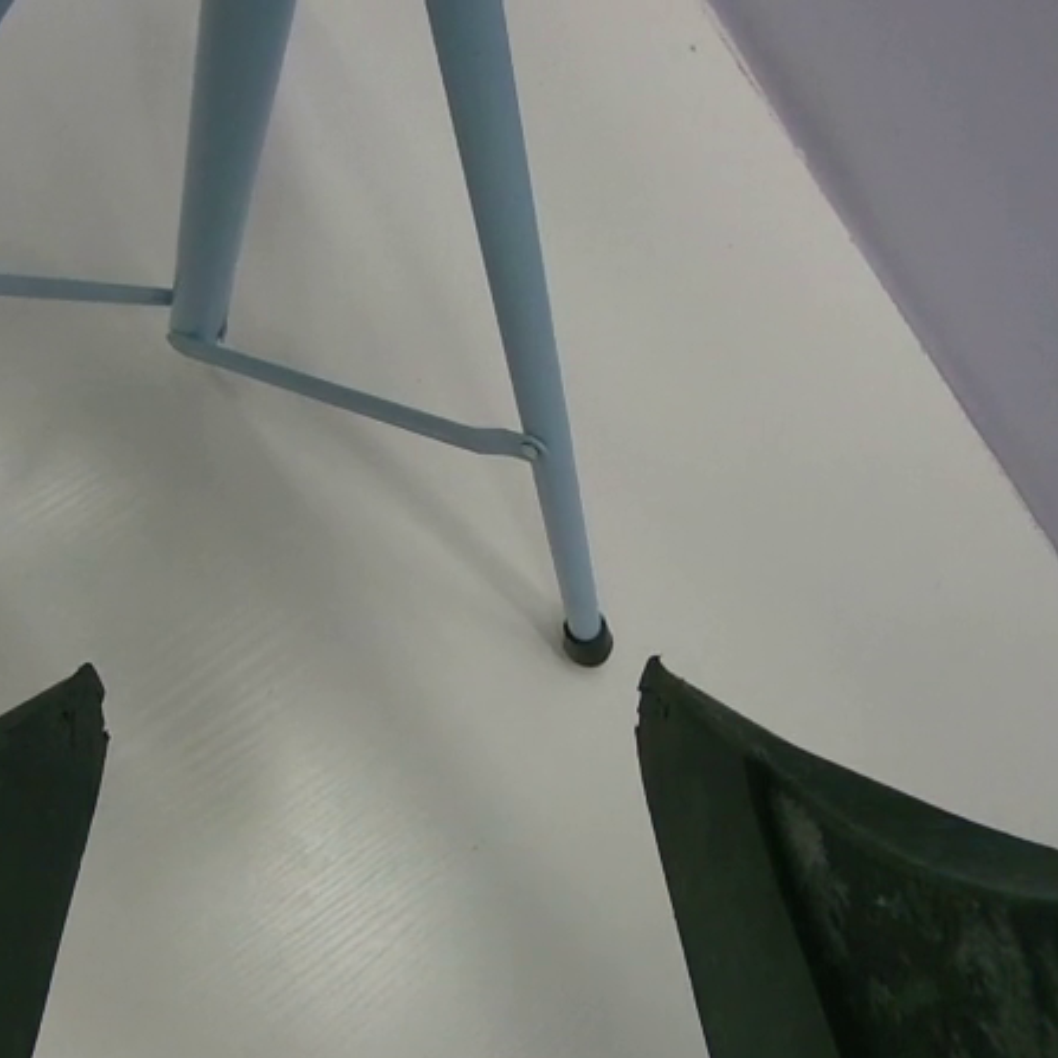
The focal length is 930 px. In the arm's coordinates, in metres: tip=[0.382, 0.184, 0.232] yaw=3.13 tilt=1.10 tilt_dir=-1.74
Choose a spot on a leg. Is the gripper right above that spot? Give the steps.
Leg: at (472, 36)
Where the gripper would land: (226, 736)
Offset right in the image ≈ 0.014 m
Offset up in the image ≈ 0.111 m
Image right, in the arm's axes = (cos(yaw), sin(yaw)) = (cos(3.13), sin(3.13)) = (-1.000, 0.012)
Image up, in the arm's axes = (-sin(yaw), cos(yaw)) = (-0.012, -1.000)
Move = offset right × image right + offset up × image up = 0.014 × (-1.000, 0.012) + 0.111 × (-0.012, -1.000) = (-0.015, -0.111) m
Target = tip + move = (0.382, 0.184) + (-0.015, -0.111) = (0.367, 0.073) m
Distance to move = √((-0.015)² + (-0.111)²) = 0.112 m
Lined up (within 0.02 m)? 0.112 ≥ 0.02, so no
